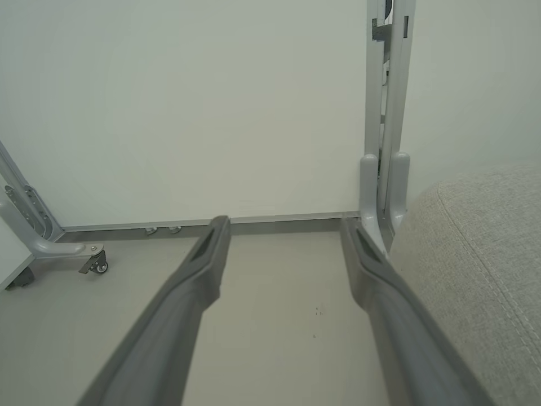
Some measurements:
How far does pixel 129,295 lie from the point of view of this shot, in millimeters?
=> Maybe 708 millimetres.
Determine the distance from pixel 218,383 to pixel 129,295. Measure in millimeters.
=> About 353 millimetres, straight-line.
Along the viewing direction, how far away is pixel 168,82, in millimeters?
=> 598 millimetres.
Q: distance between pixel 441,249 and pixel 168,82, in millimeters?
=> Somewhere around 596 millimetres.
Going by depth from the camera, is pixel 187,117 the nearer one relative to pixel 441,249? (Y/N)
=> N.
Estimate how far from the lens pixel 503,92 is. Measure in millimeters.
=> I'd estimate 524 millimetres.
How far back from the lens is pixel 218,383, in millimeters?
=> Approximately 495 millimetres.
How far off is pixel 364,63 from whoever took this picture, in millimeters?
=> Approximately 535 millimetres.
